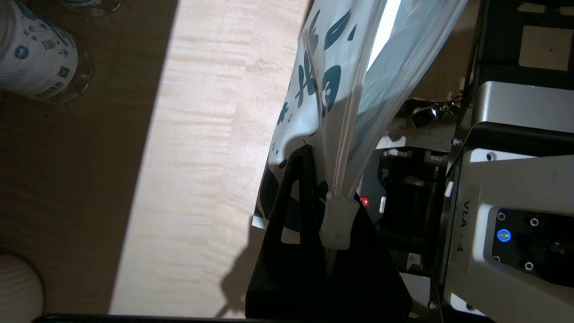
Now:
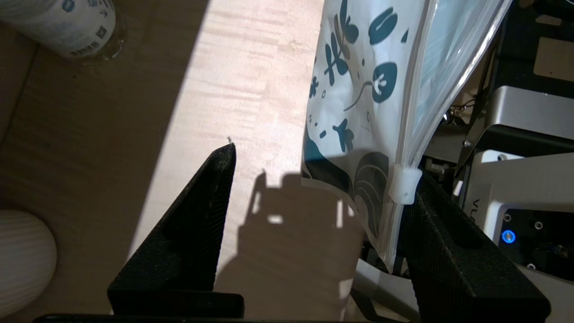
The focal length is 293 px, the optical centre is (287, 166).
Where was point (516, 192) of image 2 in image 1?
[503, 195]
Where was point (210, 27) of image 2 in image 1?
[176, 53]
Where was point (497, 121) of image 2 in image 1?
[483, 118]
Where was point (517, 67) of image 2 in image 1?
[502, 59]
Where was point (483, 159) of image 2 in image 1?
[472, 159]
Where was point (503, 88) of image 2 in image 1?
[487, 83]
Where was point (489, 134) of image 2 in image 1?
[478, 131]
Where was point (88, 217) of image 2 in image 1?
[71, 255]
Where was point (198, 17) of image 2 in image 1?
[163, 44]
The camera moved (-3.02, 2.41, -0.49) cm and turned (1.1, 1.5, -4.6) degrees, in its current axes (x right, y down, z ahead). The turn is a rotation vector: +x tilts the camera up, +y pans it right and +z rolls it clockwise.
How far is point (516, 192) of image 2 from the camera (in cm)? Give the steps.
In image 1: (503, 195)
Lens distortion: small
With the camera's turn undone = (503, 195) rotated by (-1.1, -1.5, 4.6) degrees = (489, 217)
Disparity in x = 489 − 516 = -27 px
Pixels from centre = 489 − 287 = 202 px
Depth = (focal length × move right − pixels from centre × move ahead) / disparity = (293 × (-3.02) − 202 × (-0.49)) / (-27) = (-884.86 − (-98.98)) / (-27) = -785.88 / (-27) = 29.1 cm
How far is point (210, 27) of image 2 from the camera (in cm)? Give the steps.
In image 1: (176, 53)
Lens distortion: small
With the camera's turn undone = (176, 53) rotated by (-1.1, -1.5, 4.6) degrees = (177, 49)
Disparity in x = 177 − 210 = -33 px
Pixels from centre = 177 − 287 = -110 px
Depth = (focal length × move right − pixels from centre × move ahead) / disparity = (293 × (-3.02) − (-110) × (-0.49)) / (-33) = (-884.86 − 53.9) / (-33) = -938.76 / (-33) = 28.4 cm
